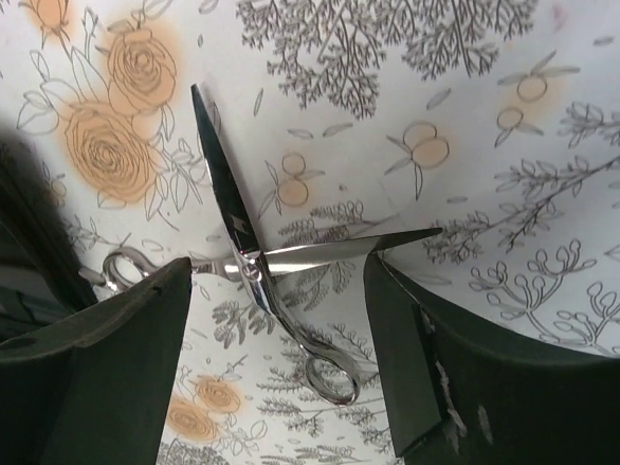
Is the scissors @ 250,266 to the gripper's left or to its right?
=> Left.
